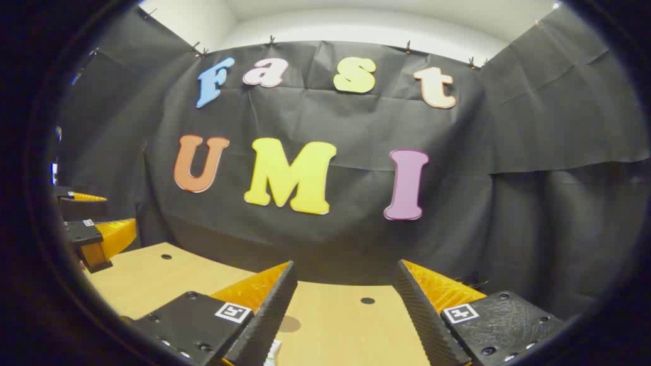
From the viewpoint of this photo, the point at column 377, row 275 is 0.749 metres away.
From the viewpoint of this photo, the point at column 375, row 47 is 0.837 metres away.
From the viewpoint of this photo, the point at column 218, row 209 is 0.810 metres away.
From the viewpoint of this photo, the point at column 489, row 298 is 0.055 metres away.
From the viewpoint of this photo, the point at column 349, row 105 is 0.818 metres away.
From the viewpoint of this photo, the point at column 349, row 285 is 0.758 metres away.
